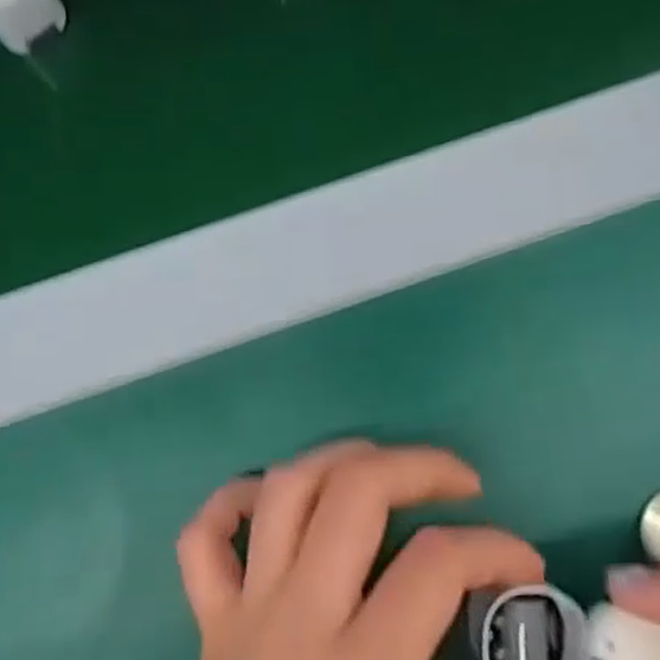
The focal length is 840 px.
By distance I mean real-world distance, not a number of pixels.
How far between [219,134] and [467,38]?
122mm

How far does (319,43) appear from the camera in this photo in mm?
365

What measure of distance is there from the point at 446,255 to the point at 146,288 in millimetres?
108

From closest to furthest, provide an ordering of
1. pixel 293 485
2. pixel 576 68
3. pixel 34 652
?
pixel 293 485
pixel 34 652
pixel 576 68

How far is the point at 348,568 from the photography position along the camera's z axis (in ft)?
0.729

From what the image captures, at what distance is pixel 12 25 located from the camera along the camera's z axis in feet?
0.966

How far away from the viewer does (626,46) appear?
1.183ft

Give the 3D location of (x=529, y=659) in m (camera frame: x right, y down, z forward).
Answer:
(0.055, 0.089, 0.251)

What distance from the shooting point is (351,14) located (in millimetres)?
363

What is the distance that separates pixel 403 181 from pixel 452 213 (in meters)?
0.021

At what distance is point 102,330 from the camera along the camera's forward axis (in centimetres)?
29.6

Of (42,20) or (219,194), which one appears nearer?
(42,20)

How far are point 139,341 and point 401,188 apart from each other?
0.108 metres

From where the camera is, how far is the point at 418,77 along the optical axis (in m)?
0.375

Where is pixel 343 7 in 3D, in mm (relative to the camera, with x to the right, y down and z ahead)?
(6, -147, 361)

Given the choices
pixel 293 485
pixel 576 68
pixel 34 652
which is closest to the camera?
pixel 293 485

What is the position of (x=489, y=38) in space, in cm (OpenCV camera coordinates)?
(7.3, -13.4, 36.8)

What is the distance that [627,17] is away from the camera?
35.6cm

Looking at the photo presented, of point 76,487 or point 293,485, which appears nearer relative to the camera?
point 293,485

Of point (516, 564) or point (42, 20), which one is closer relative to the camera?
point (516, 564)

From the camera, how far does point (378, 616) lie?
0.218m

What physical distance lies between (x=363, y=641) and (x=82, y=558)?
0.107m

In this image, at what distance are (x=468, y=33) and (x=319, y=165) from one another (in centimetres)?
9.2
